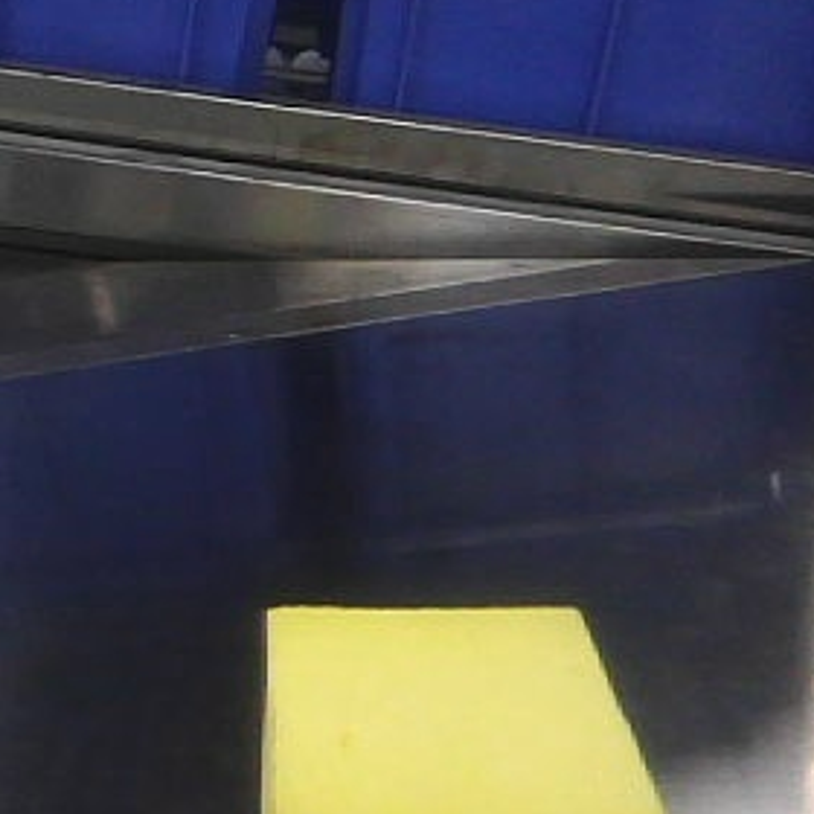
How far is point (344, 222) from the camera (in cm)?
69.1
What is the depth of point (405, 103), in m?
0.739
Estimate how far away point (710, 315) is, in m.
0.776
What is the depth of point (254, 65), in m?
0.758
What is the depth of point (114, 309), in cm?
71.1
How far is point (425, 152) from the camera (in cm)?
71.8
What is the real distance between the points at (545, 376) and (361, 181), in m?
0.156
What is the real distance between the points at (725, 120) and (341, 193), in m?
0.206
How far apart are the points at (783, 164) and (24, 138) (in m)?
0.393
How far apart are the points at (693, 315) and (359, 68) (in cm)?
22.4
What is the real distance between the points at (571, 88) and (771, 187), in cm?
11.3
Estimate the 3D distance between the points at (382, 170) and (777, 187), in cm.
20.1
